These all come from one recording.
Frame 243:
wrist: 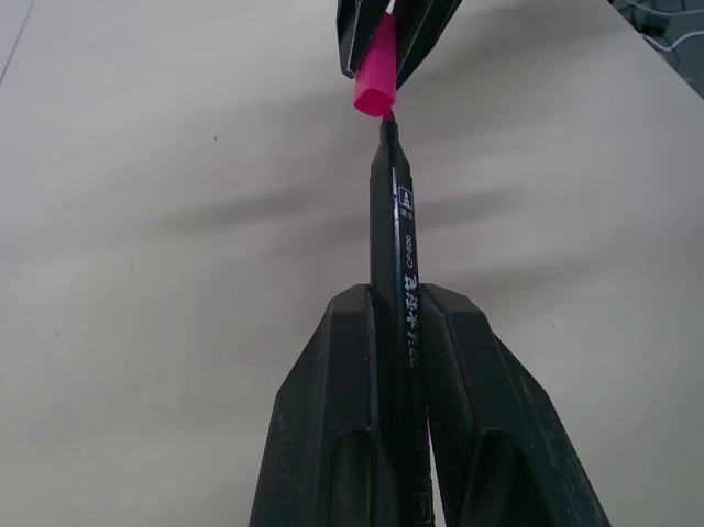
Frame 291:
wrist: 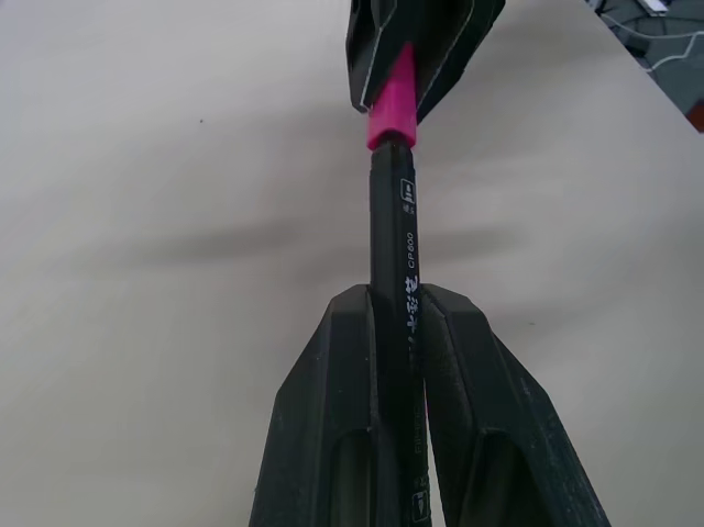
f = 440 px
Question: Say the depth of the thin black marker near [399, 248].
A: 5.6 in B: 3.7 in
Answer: B

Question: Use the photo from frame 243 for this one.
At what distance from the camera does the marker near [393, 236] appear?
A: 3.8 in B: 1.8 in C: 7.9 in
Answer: A

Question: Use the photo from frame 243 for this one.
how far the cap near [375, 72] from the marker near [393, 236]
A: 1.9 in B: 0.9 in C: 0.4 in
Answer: A

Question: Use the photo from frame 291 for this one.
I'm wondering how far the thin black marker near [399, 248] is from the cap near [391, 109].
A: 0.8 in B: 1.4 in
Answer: B

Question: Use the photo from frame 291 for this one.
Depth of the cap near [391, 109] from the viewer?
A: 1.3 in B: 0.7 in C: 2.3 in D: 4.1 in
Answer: D

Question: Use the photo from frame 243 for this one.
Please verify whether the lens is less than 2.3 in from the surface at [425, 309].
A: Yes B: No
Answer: B

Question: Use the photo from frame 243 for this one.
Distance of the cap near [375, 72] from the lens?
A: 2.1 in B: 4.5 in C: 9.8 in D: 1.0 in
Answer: B

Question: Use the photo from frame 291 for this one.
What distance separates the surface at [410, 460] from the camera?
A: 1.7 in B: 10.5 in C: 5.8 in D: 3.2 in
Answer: D

